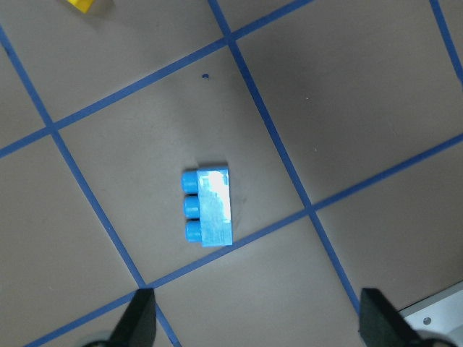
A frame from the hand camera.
Q: So is the blue block seen at x=207, y=206 left of the fingers, or right of them?
A: Left, as far as I can tell.
Q: How far does the TCP still need to travel forward to reach the level of the blue block seen at x=207, y=206 in centimetres?
A: Something like 22.0 cm.
